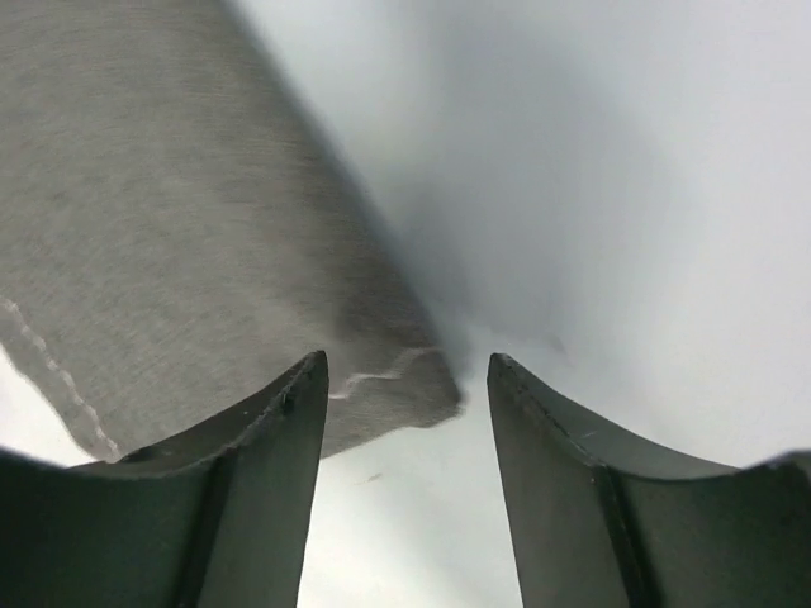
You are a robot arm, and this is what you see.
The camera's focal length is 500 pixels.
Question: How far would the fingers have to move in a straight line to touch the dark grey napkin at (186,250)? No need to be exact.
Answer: 5 inches.

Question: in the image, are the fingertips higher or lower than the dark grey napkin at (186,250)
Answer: Lower.

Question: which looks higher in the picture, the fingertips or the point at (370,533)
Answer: The fingertips.

